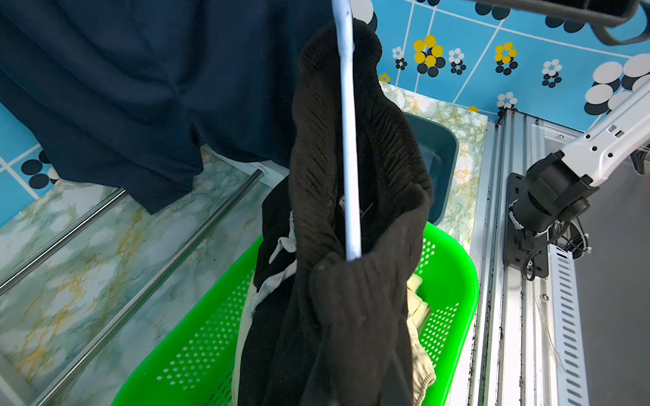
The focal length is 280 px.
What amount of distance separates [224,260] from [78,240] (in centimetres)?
22.8

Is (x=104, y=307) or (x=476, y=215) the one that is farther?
(x=476, y=215)

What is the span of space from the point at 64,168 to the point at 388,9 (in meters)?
0.705

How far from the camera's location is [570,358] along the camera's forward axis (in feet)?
1.266

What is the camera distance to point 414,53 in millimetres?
668

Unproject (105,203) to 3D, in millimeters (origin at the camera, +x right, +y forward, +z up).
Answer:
(-338, 469, 4)

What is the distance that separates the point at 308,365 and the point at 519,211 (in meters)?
0.508

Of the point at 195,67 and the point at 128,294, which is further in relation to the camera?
the point at 128,294

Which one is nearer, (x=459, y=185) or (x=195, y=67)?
(x=195, y=67)

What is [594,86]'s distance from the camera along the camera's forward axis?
54.3 centimetres

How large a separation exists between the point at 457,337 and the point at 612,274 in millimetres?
367

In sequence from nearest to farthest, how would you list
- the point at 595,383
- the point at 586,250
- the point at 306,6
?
the point at 306,6 → the point at 595,383 → the point at 586,250

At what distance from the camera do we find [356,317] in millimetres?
70

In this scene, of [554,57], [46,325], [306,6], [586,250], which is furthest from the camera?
[554,57]

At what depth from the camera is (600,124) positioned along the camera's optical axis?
331mm

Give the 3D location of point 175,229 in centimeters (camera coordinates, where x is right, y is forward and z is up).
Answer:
(-24.3, 49.1, -3.8)

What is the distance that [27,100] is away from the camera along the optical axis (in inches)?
15.50

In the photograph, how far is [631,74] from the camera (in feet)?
1.638

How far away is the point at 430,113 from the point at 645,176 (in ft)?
1.591

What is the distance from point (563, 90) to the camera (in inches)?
22.67

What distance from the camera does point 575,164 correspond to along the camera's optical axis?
0.355 metres

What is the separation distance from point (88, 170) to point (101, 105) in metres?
0.166

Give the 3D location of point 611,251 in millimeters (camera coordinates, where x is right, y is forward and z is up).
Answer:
(517, 463, -82)
